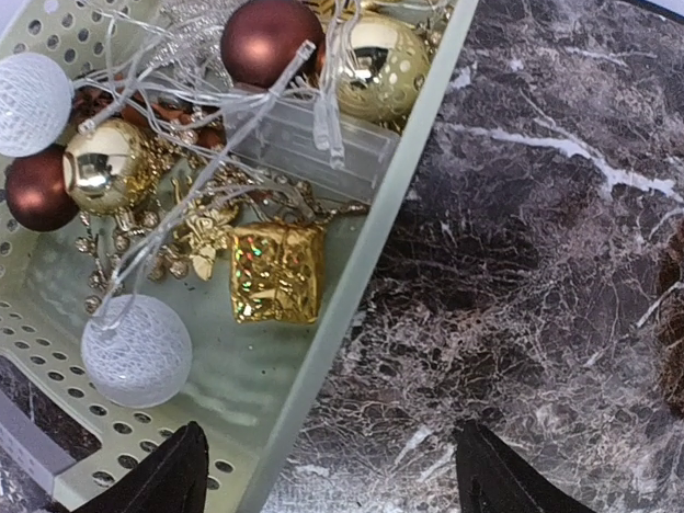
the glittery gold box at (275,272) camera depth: 13.3 centimetres
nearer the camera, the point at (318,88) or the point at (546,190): the point at (318,88)
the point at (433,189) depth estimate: 17.0 centimetres
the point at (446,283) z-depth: 16.4 centimetres
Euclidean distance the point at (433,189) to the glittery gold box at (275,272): 8.4 centimetres
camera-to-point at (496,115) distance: 17.1 centimetres
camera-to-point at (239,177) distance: 16.4 centimetres
